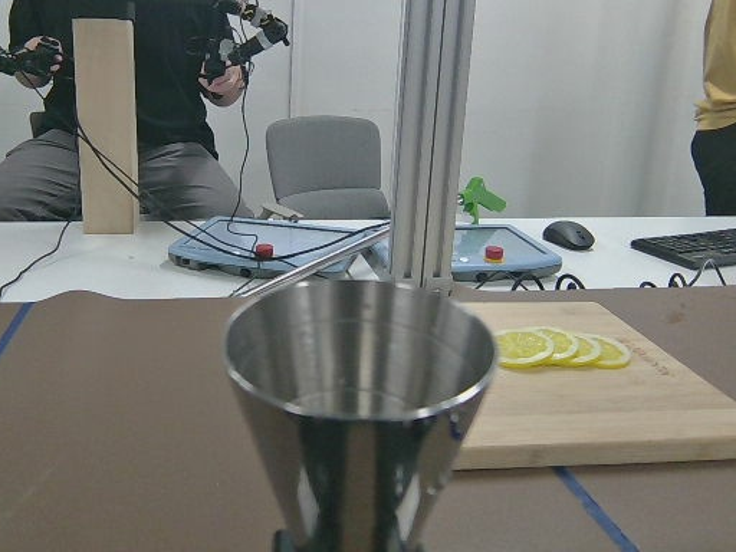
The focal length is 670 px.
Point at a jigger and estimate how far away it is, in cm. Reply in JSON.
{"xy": [361, 378], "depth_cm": 21.2}
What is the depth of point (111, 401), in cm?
49.6
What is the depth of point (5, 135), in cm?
238.8
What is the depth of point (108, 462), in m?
0.425
